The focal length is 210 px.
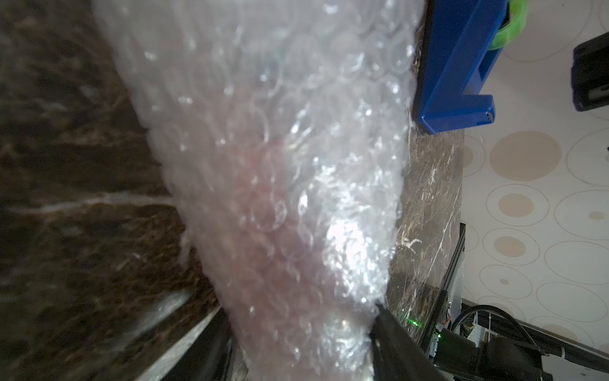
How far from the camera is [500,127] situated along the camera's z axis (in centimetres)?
45.1

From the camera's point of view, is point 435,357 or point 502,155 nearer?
point 435,357

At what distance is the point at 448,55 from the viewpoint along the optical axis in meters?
0.215

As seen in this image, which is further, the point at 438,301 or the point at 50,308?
the point at 438,301

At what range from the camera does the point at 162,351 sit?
8.6 centimetres

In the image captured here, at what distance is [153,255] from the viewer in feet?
0.265

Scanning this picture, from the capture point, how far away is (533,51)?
37.8 centimetres

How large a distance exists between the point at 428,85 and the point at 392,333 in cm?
23.7

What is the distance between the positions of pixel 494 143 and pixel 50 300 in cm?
65.7

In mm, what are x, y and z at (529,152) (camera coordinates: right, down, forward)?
(470, -73, 440)

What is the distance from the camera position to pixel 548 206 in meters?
0.458

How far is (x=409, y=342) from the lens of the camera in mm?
70

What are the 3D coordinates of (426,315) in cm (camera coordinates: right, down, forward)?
(22.7, 21.4, 38.8)

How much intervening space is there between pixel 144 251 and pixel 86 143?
0.124 feet

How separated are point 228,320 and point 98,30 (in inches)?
3.91

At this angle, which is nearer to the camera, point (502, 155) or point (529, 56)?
point (529, 56)

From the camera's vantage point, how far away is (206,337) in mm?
71
